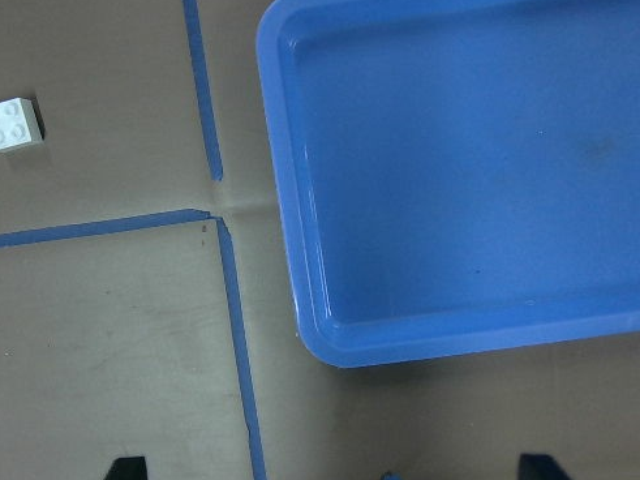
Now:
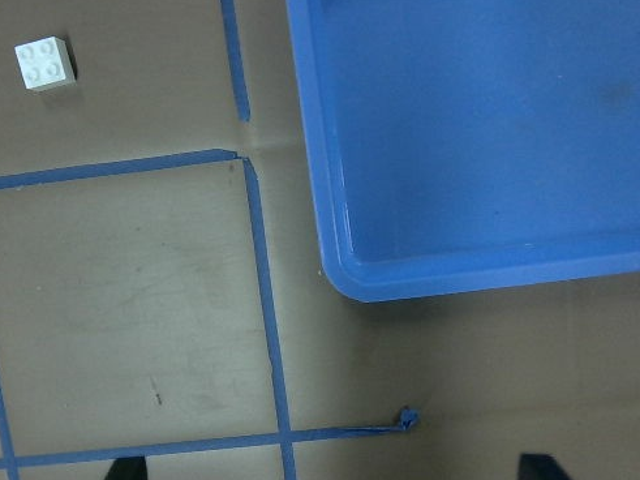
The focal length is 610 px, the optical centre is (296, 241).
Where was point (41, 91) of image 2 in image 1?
[6, 153]
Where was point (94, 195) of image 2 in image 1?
[62, 257]
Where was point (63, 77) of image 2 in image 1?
[28, 139]
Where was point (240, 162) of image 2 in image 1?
[213, 222]
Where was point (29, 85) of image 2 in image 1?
out of view
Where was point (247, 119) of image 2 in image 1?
[219, 178]
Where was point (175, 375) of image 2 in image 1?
[148, 442]
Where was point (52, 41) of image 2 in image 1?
[17, 102]
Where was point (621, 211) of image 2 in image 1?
[607, 270]
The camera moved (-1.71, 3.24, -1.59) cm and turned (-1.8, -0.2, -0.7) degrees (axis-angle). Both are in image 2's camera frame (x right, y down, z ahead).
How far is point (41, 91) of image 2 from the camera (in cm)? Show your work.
Same point in image 1: (6, 153)
Lens distortion: small
Corrected for the turn = (6, 153) rotated by (1.8, 0.2, 0.7) degrees = (8, 130)
Parallax in y = 130 - 91 = 39 px
Pixels from centre = 130 - 241 = -111 px
Depth = (focal length * move down - pixels from centre * move ahead) / parallax = (610 * 3.24 - (-111) * (-1.59)) / 39 = (1976.4 - 176.49) / 39 = 1799.91 / 39 = 46.2 cm
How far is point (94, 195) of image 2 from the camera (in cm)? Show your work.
Same point in image 1: (62, 257)
Lens distortion: small
Corrected for the turn = (62, 257) rotated by (1.8, 0.2, 0.7) degrees = (64, 235)
Parallax in y = 235 - 195 = 40 px
Pixels from centre = 235 - 241 = -6 px
Depth = (focal length * move down - pixels from centre * move ahead) / parallax = (610 * 3.24 - (-6) * (-1.59)) / 40 = (1976.4 - 9.54) / 40 = 1966.86 / 40 = 49.2 cm
